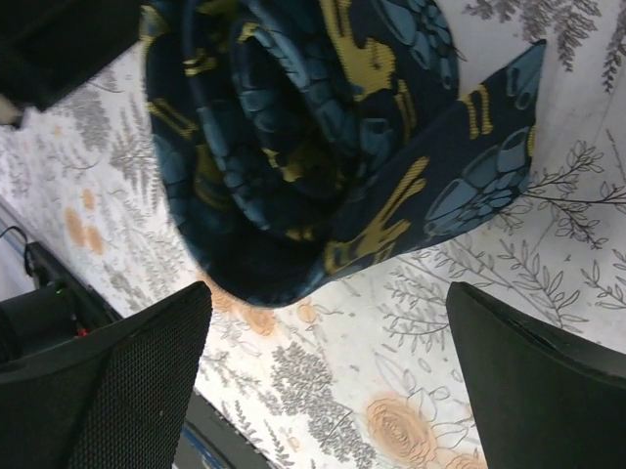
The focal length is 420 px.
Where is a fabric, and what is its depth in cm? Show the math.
Location: (298, 165)
Opposite edges: (156, 153), (531, 153)
Span in the image = 531 - 156 = 375 px
True span ~ 13.4 cm
Distance = focal length * true span / span in the image = 420 * 13.4 / 375 = 15.0 cm
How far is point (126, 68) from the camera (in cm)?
27.6
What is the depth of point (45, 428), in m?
0.064
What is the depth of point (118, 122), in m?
0.300
